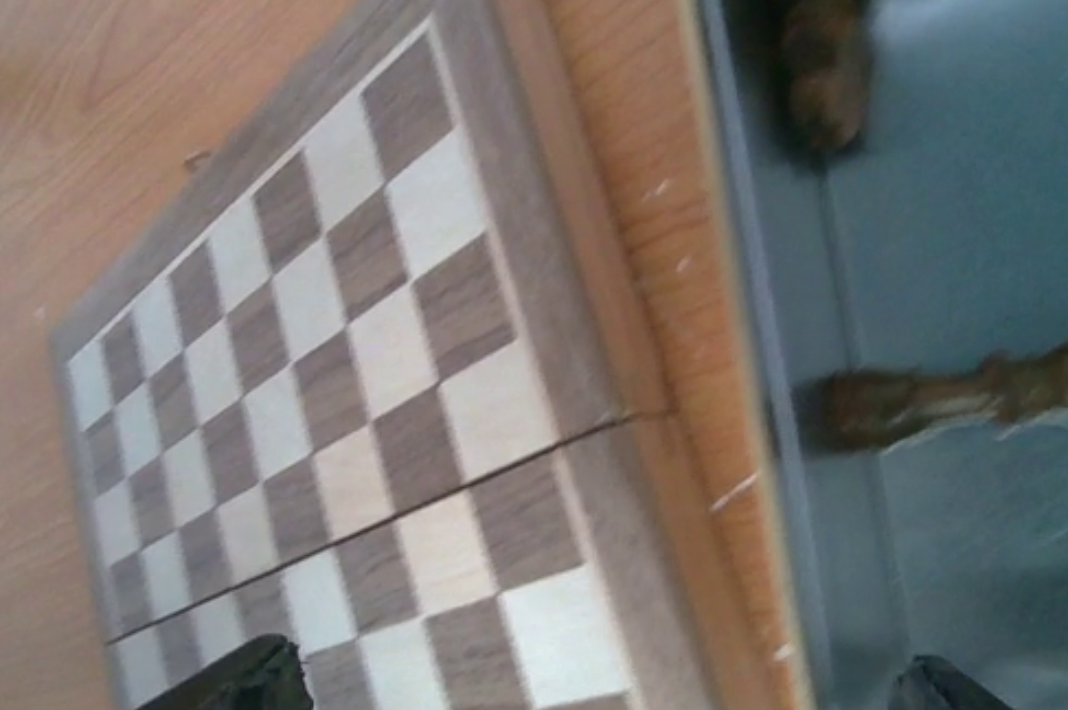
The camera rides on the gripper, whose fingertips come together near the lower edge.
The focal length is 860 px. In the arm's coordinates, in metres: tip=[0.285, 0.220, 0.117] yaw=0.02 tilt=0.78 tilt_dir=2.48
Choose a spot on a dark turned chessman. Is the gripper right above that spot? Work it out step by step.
Dark turned chessman: at (880, 408)
Going straight down, the gripper lands at: (817, 585)
Error right in the image ≈ 0.000 m
Error up in the image ≈ 0.028 m
Image right, in the arm's axes = (cos(yaw), sin(yaw)) = (cos(0.02), sin(0.02)) = (1.000, 0.020)
Image up, in the arm's axes = (-sin(yaw), cos(yaw)) = (-0.020, 1.000)
Move = error right · image right + error up · image up = 0.000 · (1.000, 0.020) + 0.028 · (-0.020, 1.000) = (-0.001, 0.028) m
Target = tip + move = (0.285, 0.220) + (-0.001, 0.028) = (0.284, 0.248) m
Length of the move = √((-0.001)² + 0.028²) = 0.028 m
Lined up (within 0.02 m)? 0.028 ≥ 0.02, so no
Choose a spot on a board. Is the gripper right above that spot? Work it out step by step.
Board: at (358, 424)
Going straight down, the gripper lands at: (817, 585)
Error right in the image ≈ -0.151 m
Error up in the image ≈ 0.022 m
Image right, in the arm's axes = (cos(yaw), sin(yaw)) = (cos(0.02), sin(0.02)) = (1.000, 0.020)
Image up, in the arm's axes = (-sin(yaw), cos(yaw)) = (-0.020, 1.000)
Move = error right · image right + error up · image up = -0.151 · (1.000, 0.020) + 0.022 · (-0.020, 1.000) = (-0.151, 0.019) m
Target = tip + move = (0.285, 0.220) + (-0.151, 0.019) = (0.134, 0.239) m
Length of the move = √((-0.151)² + 0.019²) = 0.152 m
Lined up (within 0.02 m)? 0.152 ≥ 0.02, so no
